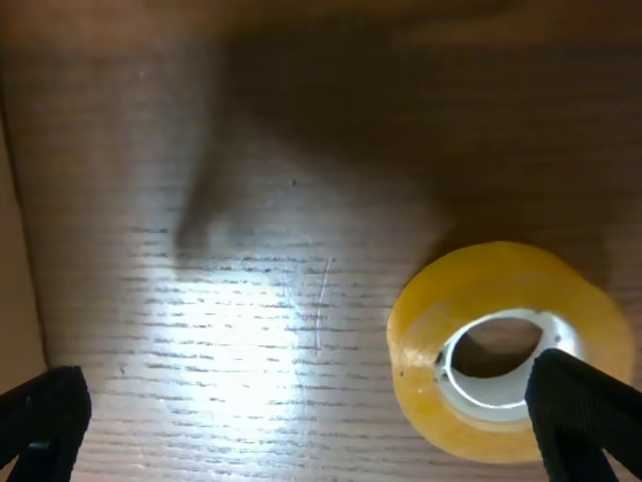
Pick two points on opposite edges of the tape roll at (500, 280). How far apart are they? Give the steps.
Real span ≈ 5.4 cm
Opposite edges: (412, 423), (582, 277)
Span in the image = √((582 - 412)² + (423 - 277)²) = 224 px
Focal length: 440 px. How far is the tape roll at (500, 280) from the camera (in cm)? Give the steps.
Depth = focal length × real span / span in the image = 440 × 5.4 / 224 = 10.6 cm
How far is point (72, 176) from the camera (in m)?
0.121
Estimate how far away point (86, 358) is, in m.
0.141
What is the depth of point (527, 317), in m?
0.110
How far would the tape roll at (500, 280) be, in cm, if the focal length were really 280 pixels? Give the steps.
Depth = focal length × real span / span in the image = 280 × 5.4 / 224 = 6.8 cm
